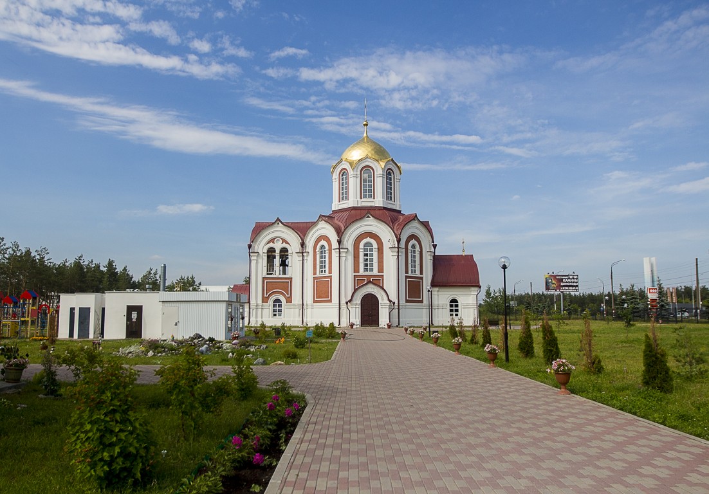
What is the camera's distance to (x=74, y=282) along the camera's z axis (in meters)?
58.5

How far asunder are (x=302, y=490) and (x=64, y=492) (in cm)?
230

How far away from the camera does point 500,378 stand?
13.0m

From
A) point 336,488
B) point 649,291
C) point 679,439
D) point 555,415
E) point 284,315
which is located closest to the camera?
point 336,488

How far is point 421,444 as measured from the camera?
269 inches

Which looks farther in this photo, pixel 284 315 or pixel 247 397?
pixel 284 315

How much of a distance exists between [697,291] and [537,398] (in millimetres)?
49372

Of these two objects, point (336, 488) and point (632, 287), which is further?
point (632, 287)

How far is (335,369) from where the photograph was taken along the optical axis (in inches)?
594

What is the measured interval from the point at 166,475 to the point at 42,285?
183ft

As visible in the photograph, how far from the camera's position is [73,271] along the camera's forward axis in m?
59.2

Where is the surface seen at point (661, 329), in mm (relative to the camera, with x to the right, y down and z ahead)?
(20806, 5555, 35281)

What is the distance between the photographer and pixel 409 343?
25156mm

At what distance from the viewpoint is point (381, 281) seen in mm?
39906

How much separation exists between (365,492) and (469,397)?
5.69 meters

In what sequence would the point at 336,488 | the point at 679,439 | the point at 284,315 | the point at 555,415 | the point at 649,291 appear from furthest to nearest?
the point at 649,291
the point at 284,315
the point at 555,415
the point at 679,439
the point at 336,488

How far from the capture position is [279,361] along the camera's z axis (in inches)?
669

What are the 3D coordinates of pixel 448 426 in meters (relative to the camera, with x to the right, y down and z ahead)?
(1.41, 2.69, 7.79)

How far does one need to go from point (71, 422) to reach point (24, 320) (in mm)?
36390

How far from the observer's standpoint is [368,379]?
13.0 meters

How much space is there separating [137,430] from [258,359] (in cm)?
1172

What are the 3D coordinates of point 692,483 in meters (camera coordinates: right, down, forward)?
(3.42, 2.39, 5.27)

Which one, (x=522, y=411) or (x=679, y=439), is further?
(x=522, y=411)
